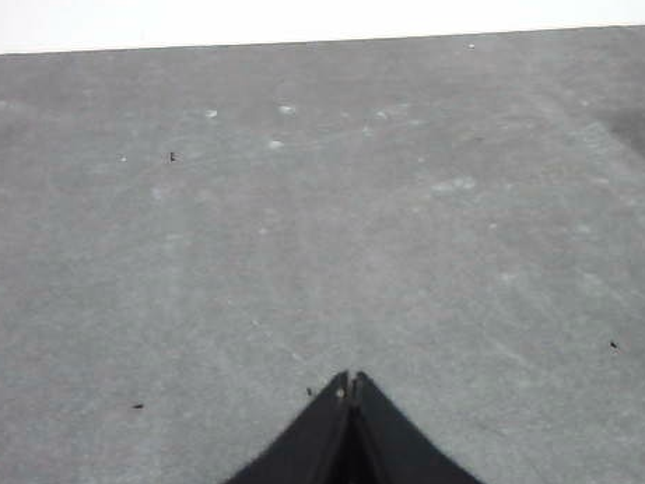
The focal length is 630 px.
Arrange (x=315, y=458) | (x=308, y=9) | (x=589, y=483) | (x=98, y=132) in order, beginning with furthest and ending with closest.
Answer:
(x=308, y=9), (x=98, y=132), (x=589, y=483), (x=315, y=458)

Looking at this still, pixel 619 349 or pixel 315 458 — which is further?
pixel 619 349

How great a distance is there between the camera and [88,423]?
264 mm

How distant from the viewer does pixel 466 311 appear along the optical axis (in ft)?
1.043

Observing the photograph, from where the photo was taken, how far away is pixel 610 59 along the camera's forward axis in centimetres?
64.3

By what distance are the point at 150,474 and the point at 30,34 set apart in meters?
0.576

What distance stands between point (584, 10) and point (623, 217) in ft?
1.467

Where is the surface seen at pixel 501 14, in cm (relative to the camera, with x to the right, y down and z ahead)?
(20.4, -25.9, 72.9)

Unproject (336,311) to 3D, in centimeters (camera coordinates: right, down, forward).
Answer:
(0.7, 3.5, 32.0)

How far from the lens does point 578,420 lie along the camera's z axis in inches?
10.15

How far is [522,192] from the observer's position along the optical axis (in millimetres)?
419

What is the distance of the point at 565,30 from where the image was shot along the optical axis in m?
0.731

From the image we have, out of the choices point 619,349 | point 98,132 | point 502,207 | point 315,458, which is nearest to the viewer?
point 315,458

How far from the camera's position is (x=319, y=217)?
398 mm

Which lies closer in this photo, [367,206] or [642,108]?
[367,206]

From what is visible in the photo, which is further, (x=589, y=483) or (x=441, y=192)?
(x=441, y=192)

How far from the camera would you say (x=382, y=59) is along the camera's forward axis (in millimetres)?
655

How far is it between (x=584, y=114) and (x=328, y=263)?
0.301m

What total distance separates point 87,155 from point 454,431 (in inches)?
13.55

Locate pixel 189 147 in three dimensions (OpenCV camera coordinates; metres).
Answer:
(-0.100, -0.071, 0.486)

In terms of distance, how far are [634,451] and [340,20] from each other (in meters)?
0.577

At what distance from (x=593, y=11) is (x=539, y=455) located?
0.653 m

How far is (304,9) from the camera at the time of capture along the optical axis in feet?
2.287
